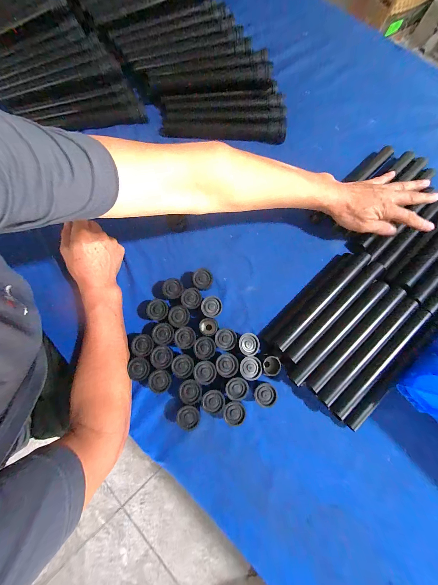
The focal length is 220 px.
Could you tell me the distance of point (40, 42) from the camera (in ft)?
1.457

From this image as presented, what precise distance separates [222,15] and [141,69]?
0.204 metres

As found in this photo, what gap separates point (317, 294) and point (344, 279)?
0.162 ft

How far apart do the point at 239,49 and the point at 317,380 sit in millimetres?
640

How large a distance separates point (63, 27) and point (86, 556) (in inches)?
65.97

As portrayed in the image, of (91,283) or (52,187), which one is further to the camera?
(91,283)

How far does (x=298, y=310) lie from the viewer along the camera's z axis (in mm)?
365

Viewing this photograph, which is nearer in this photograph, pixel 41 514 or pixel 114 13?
pixel 41 514

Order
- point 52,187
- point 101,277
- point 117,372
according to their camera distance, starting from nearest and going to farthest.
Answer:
point 52,187 → point 117,372 → point 101,277

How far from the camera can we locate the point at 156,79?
0.448 meters

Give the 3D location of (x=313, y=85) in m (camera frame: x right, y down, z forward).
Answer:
(0.213, -0.466, 0.486)

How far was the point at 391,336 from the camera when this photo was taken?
0.341 metres

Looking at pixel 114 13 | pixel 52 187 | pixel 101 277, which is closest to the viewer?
pixel 52 187

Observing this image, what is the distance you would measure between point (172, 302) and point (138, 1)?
63.1 centimetres

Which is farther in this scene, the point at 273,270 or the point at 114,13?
the point at 114,13

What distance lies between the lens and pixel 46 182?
17.6 centimetres

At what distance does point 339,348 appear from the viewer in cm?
33.9

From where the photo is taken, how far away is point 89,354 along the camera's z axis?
313mm

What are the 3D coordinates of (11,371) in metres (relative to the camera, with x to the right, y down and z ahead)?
(-0.213, 0.081, 0.221)

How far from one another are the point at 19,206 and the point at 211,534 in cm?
127.8

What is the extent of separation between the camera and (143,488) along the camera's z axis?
920 mm

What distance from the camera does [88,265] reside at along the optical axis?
341 millimetres

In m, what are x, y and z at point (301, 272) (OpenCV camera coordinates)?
(0.153, -0.037, 0.400)
